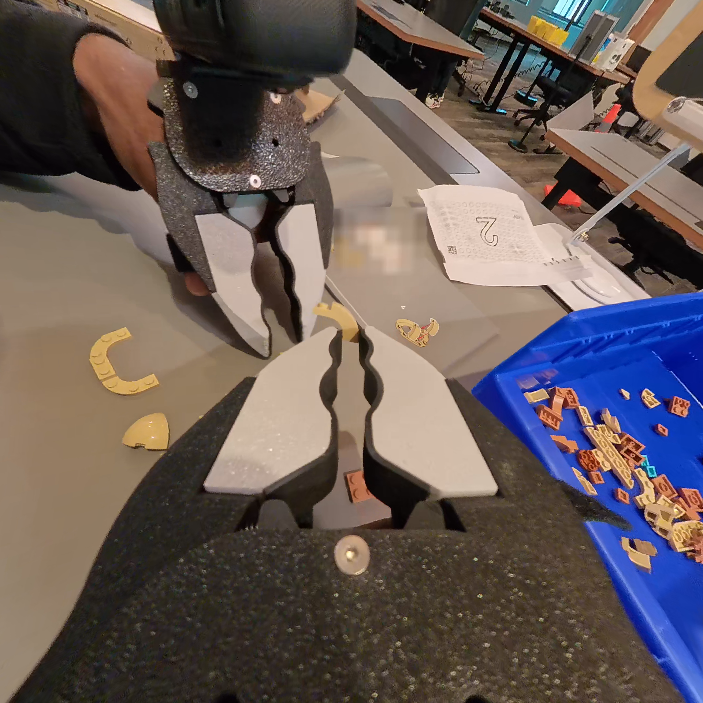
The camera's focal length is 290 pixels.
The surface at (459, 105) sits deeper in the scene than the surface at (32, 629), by 3608 mm.
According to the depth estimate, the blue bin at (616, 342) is 213 mm from the camera.
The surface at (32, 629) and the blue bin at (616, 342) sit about 352 mm from each other.
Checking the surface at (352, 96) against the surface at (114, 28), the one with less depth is the surface at (114, 28).
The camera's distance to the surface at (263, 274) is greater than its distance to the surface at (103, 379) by 81 mm.
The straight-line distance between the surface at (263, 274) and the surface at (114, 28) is 292 mm.
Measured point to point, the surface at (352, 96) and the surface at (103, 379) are 620 mm apart.
